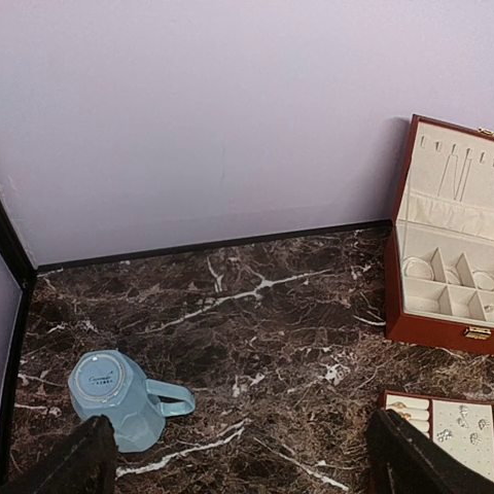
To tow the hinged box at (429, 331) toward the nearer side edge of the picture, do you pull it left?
No
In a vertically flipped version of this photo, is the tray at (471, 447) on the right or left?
Right
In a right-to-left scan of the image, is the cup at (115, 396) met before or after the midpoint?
After
